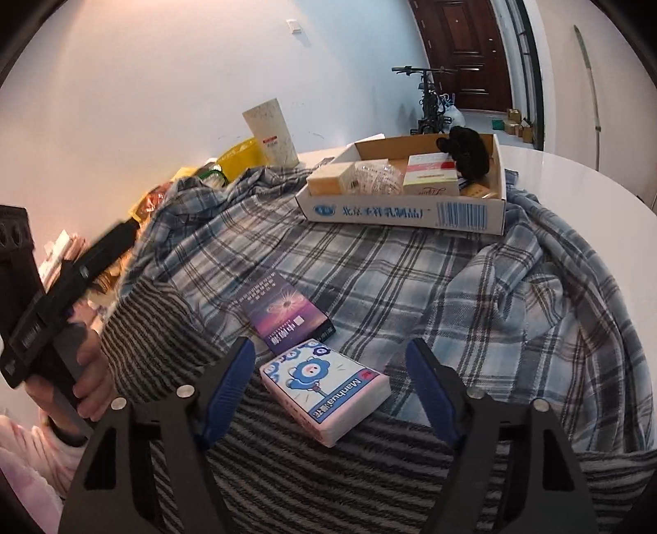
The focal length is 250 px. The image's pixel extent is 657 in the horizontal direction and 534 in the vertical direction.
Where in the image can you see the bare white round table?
(575, 185)

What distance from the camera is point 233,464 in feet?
0.397

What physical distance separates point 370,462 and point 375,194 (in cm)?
24.5

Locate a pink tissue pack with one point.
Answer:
(326, 390)

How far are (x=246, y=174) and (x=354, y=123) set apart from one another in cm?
132.1

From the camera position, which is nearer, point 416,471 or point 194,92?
point 416,471

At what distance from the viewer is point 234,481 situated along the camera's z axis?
0.112m

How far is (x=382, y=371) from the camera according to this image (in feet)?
0.517

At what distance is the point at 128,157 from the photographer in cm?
55.3

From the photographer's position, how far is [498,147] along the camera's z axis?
0.743 feet

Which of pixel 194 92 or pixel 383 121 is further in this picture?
pixel 383 121

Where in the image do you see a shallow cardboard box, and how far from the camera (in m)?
[410, 211], 0.235 m

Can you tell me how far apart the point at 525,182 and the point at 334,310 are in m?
0.324

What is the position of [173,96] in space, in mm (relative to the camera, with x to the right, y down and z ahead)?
(-542, -625, 591)

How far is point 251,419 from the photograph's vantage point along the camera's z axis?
0.144 meters

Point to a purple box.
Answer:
(283, 314)

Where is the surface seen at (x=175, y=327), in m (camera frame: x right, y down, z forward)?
(-0.151, 0.052, 0.214)

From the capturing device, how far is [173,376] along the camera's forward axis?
0.181 meters

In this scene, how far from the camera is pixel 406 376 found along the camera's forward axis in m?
0.146

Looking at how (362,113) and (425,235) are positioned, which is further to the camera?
(362,113)

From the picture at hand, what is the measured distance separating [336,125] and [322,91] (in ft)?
0.773
